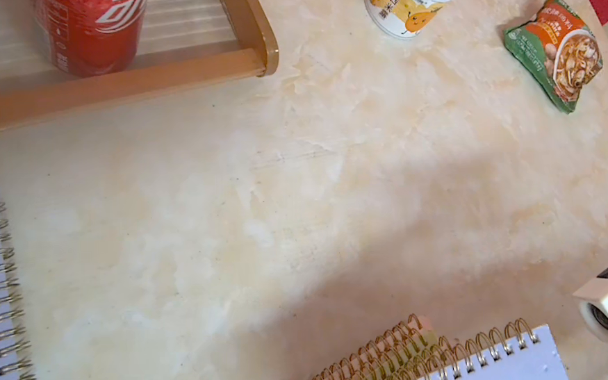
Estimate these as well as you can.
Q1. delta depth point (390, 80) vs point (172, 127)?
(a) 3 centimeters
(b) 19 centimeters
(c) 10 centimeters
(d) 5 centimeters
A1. c

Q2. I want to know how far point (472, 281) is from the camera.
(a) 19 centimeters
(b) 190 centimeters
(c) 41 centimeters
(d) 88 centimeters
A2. c

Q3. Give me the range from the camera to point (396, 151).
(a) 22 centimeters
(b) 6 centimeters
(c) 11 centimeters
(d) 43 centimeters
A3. d

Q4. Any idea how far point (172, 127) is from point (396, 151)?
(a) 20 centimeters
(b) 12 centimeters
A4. a

